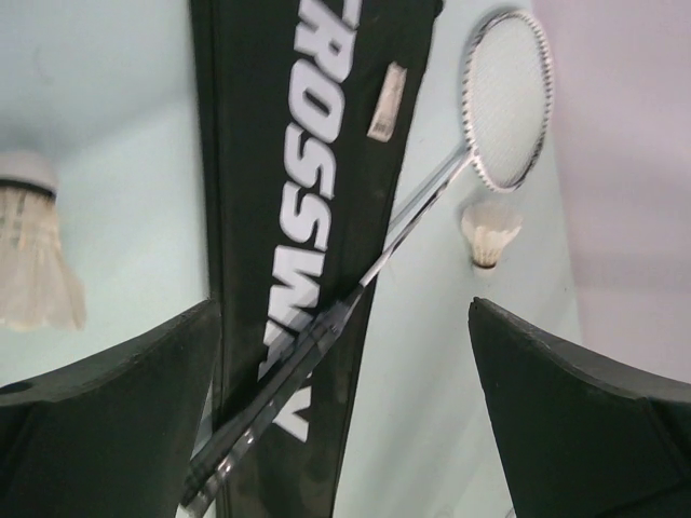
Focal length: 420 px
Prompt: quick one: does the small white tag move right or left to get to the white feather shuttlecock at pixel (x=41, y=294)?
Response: left

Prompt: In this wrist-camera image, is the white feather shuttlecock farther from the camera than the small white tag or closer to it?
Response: closer

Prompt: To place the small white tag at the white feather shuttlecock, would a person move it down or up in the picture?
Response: down

